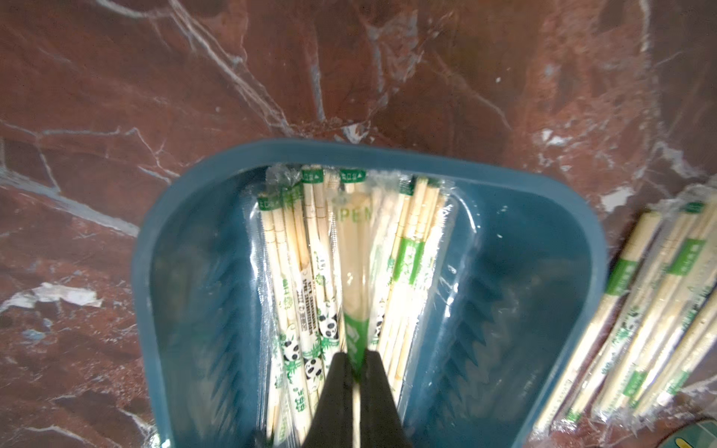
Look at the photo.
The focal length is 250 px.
What is the depth separation between the spot at pixel (346,407) and the spot at pixel (89,37), the farther of the two? Reply in plain English. -> The spot at pixel (89,37) sits 34 mm further back.
Which of these is closer to the viewer: the spot at pixel (278,102) or the spot at pixel (264,310)? Reply in plain English. -> The spot at pixel (278,102) is closer to the camera.
The spot at pixel (362,90): less than 200 mm from camera? True or false? -> true
the depth at the spot at pixel (572,27)? Reply in plain English. -> It's about 123 mm away.
depth from camera for the spot at pixel (390,186)
Reply in plain English. -> Looks like 131 mm.
